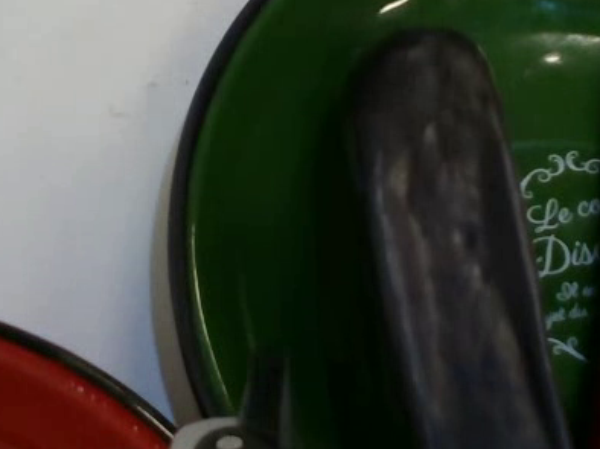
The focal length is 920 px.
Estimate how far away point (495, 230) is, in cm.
21.4
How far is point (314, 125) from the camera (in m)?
0.262
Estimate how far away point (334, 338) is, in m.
0.245
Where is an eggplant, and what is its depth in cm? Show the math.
Pixel: (457, 273)
Opposite edges: (381, 295), (533, 263)
Size in the image = sqrt((533 - 381)**2 + (295 - 263)**2) = 155 px
Actual size ~ 3.6 cm
Distance = focal length * actual size / size in the image = 920 * 3.6 / 155 = 21.4 cm
